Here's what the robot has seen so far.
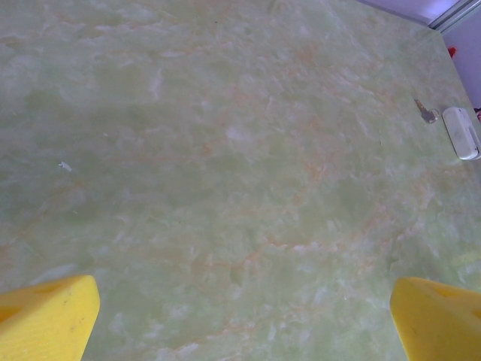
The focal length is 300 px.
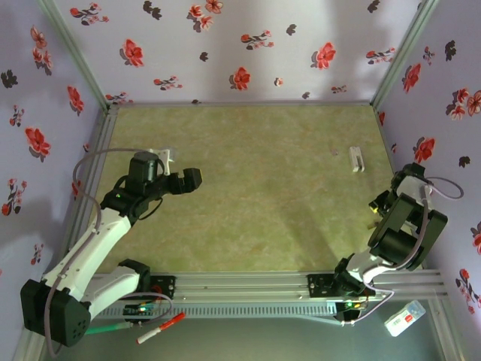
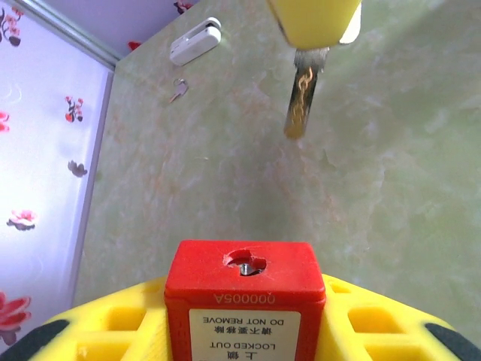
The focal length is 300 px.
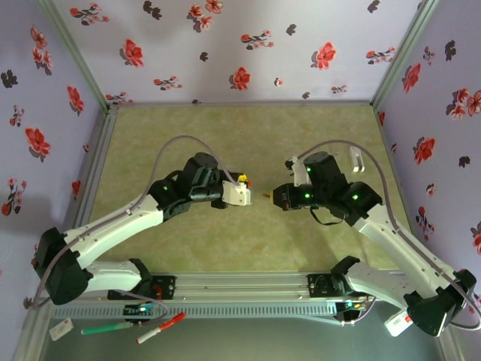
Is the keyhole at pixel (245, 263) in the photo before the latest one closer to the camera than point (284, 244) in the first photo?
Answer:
Yes.
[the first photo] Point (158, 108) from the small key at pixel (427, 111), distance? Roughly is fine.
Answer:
513 millimetres.
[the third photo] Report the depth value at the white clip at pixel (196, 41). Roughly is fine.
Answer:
500 millimetres.
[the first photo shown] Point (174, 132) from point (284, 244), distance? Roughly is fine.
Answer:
170 millimetres.
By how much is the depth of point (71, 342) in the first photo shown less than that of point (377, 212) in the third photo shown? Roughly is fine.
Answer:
194 millimetres.
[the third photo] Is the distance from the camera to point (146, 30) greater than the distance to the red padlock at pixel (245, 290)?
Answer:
Yes.
